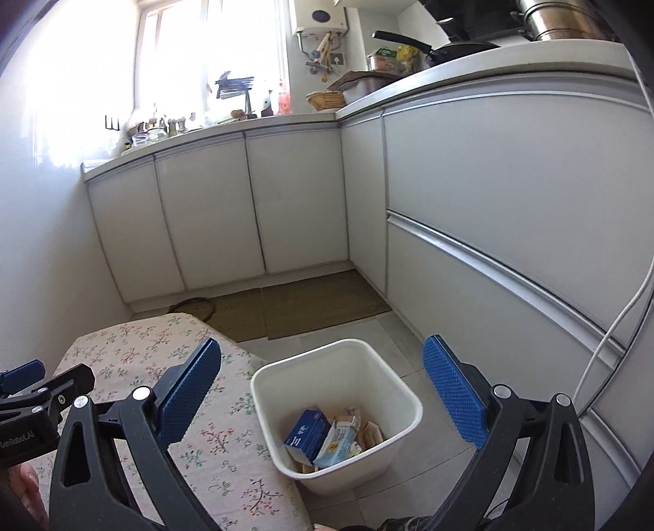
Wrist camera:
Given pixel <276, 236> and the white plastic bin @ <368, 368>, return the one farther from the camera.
pixel <276, 236>

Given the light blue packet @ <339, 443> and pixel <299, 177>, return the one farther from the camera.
pixel <299, 177>

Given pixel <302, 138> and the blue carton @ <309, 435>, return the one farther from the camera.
pixel <302, 138>

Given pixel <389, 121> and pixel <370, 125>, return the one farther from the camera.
pixel <370, 125>

